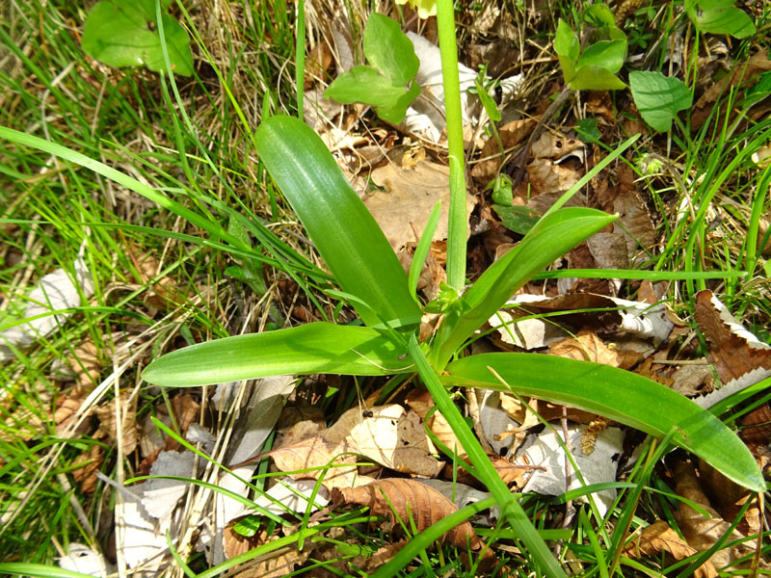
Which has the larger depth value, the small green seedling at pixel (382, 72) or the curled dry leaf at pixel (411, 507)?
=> small green seedling
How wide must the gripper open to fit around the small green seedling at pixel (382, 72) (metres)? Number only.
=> 0.046
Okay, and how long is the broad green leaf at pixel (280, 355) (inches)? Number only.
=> 3.9
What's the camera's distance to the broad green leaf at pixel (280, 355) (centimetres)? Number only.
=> 22.6
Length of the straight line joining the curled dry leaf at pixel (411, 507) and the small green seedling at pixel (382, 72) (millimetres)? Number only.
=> 205
